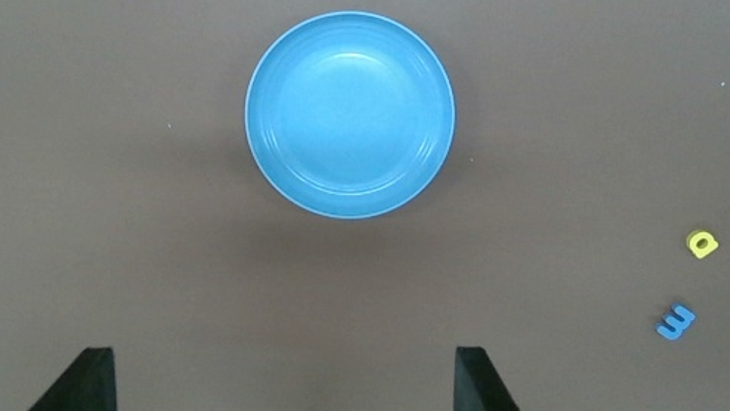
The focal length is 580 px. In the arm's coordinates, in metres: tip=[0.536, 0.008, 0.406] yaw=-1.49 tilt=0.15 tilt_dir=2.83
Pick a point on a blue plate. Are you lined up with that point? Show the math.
Blue plate: pixel (348, 115)
Going straight down, the gripper lands at: (335, 111)
Offset right in the image ~ 0.013 m
Offset up in the image ~ -0.003 m
Image right, in the arm's axes = (cos(yaw), sin(yaw)) = (cos(-1.49), sin(-1.49)) = (0.081, -0.997)
Image up, in the arm's axes = (-sin(yaw), cos(yaw)) = (0.997, 0.081)
Move = offset right * image right + offset up * image up = 0.013 * (0.081, -0.997) + (-0.003) * (0.997, 0.081) = (-0.002, -0.013) m
Target = tip + move = (0.536, 0.008) + (-0.002, -0.013) = (0.534, -0.005) m
Length of the move = sqrt((-0.002)**2 + (-0.013)**2) = 0.013 m
Lined up (within 0.02 m)? 0.013 < 0.02, so yes
